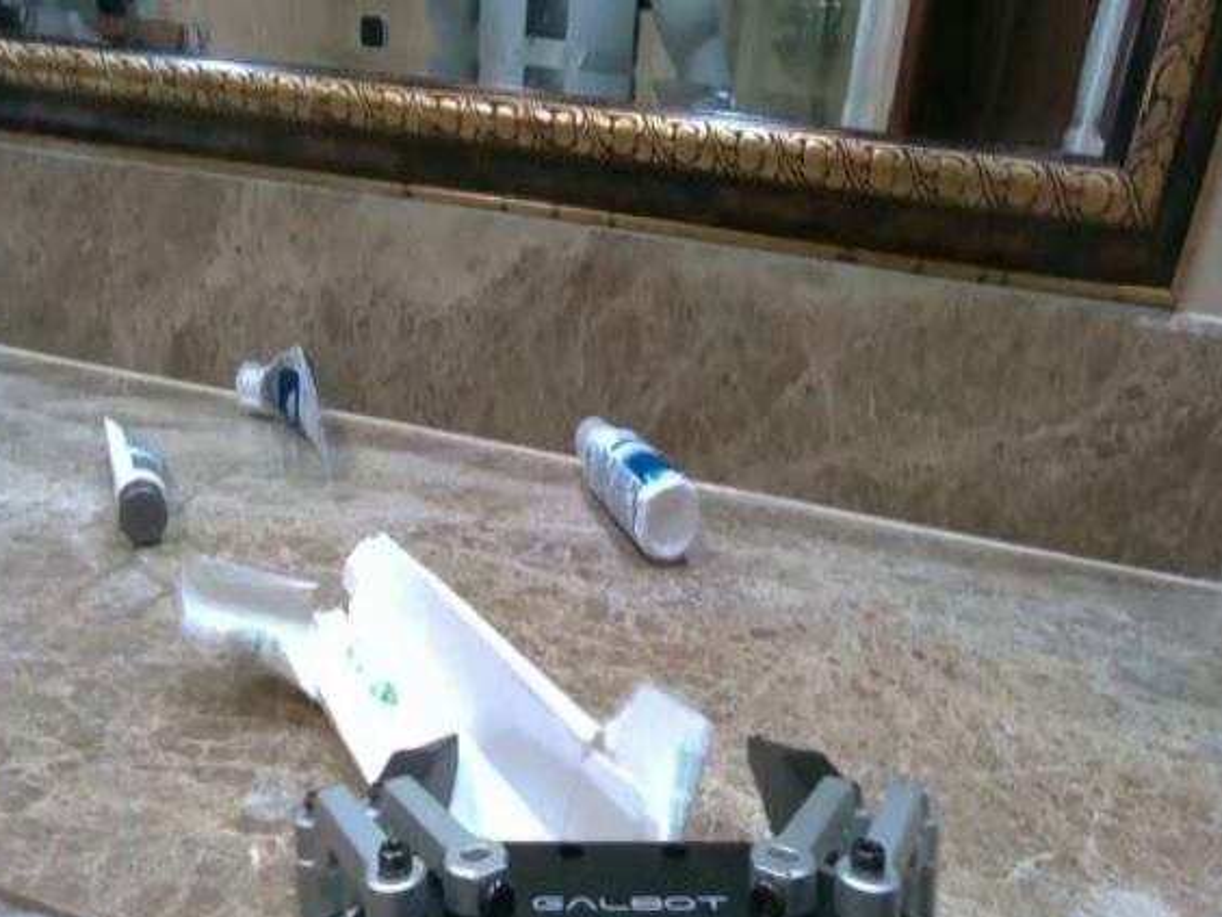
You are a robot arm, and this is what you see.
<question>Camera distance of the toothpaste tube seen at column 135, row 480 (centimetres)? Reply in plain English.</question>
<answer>The range from the camera to the toothpaste tube seen at column 135, row 480 is 34.5 cm.</answer>
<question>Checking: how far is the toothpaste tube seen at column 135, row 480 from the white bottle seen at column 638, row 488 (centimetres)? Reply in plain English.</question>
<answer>The distance of the toothpaste tube seen at column 135, row 480 from the white bottle seen at column 638, row 488 is about 25.3 cm.</answer>
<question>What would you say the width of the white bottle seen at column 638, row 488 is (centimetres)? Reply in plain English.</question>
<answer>Side to side, the width of the white bottle seen at column 638, row 488 is about 4.3 cm.</answer>
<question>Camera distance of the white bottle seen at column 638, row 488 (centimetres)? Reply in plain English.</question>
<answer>Judging by eye, the white bottle seen at column 638, row 488 is 38.1 cm from the camera.</answer>
